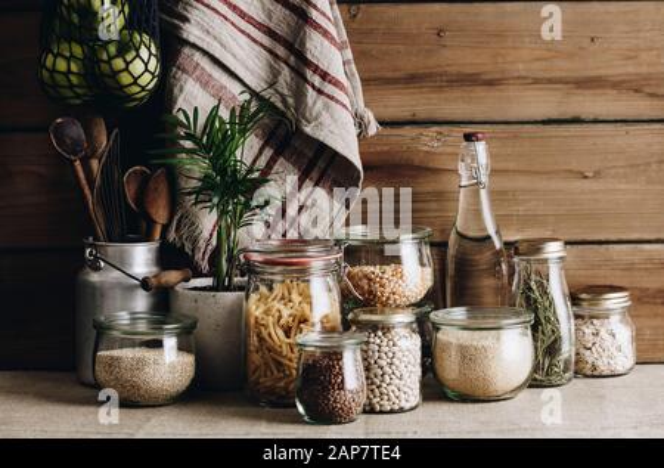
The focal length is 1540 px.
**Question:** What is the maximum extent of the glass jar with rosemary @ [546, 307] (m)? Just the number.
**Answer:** 0.157

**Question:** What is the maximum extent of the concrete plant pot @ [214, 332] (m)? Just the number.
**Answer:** 0.120

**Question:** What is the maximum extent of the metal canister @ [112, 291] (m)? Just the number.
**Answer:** 0.156

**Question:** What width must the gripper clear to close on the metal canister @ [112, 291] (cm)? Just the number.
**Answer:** 10.1

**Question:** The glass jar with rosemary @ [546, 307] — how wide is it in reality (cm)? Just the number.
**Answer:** 5.7

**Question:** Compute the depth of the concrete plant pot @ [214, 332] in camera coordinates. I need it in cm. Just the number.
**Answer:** 163.0

